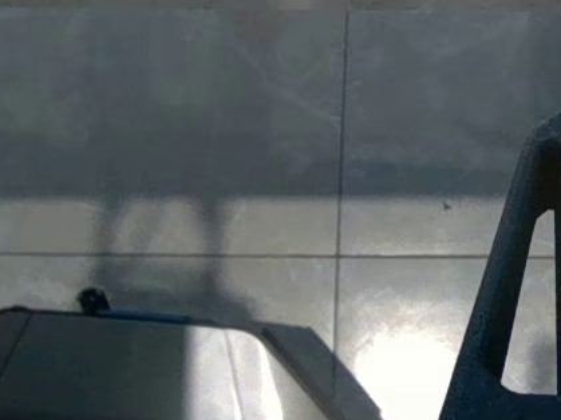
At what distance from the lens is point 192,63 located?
1.17 meters

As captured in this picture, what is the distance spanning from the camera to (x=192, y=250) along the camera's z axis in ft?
3.68

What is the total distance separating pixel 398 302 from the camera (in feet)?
3.46

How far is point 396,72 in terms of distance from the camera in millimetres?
1111

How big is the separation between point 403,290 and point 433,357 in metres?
0.09

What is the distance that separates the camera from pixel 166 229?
1132mm

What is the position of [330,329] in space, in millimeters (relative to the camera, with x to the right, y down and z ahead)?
(63, 143, 1068)

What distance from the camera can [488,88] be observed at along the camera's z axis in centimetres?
108.0

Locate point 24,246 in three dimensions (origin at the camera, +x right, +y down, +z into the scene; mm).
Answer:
(-297, 43, 1166)

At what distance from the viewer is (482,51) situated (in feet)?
3.58

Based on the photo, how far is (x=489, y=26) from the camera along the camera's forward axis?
1.10 m

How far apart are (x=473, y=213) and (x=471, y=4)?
2.665 feet

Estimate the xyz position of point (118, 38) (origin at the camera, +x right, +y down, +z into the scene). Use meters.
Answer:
(-0.199, -0.223, 1.198)

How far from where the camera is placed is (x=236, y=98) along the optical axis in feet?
3.77
